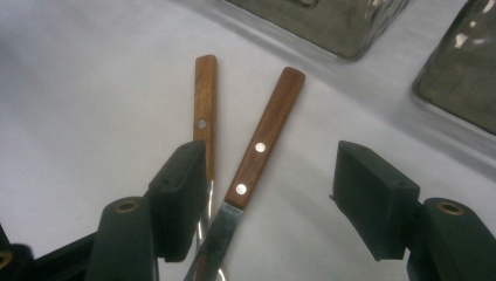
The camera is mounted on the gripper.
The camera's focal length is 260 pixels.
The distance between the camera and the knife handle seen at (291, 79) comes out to 0.169 m.
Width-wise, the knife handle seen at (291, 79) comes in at 0.014 m.
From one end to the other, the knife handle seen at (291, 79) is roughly 0.097 m.
